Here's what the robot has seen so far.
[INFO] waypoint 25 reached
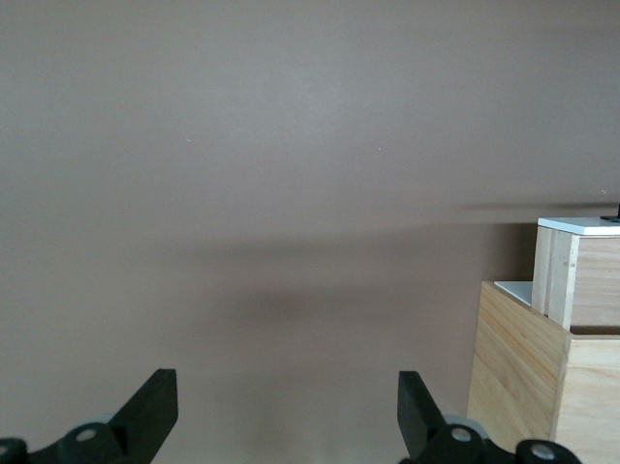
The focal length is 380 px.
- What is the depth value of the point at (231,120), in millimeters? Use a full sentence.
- The range from the camera to the point at (231,120) is 529 mm.
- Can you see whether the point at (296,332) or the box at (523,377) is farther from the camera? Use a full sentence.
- Between the point at (296,332) and the box at (523,377), the more distant from the lens is the point at (296,332).
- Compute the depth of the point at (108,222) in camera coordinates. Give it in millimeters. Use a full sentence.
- The camera is separated from the point at (108,222) by 555 mm.
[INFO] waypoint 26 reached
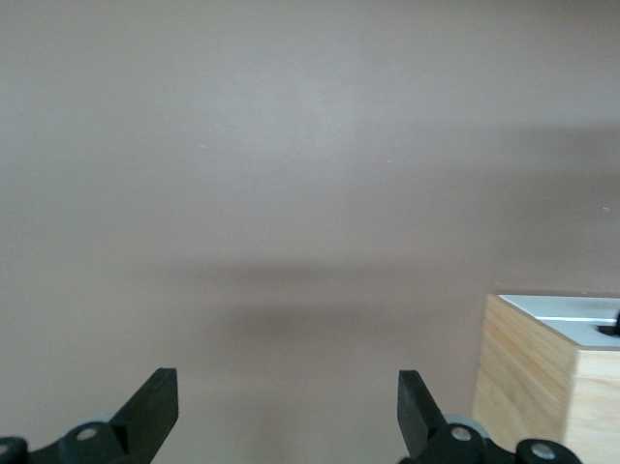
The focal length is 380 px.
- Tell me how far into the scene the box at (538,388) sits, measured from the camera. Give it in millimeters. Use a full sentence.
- The z-distance from the camera to the box at (538,388) is 470 mm.
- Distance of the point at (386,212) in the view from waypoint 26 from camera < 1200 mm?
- Yes
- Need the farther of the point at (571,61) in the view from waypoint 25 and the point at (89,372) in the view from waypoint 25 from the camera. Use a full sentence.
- Between the point at (571,61) in the view from waypoint 25 and the point at (89,372) in the view from waypoint 25, the one lying at greater depth is the point at (89,372) in the view from waypoint 25.
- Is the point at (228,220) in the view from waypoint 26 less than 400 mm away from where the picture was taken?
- No
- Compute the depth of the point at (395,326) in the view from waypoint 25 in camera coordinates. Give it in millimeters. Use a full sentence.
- From the lens, the point at (395,326) in the view from waypoint 25 is about 607 mm away.
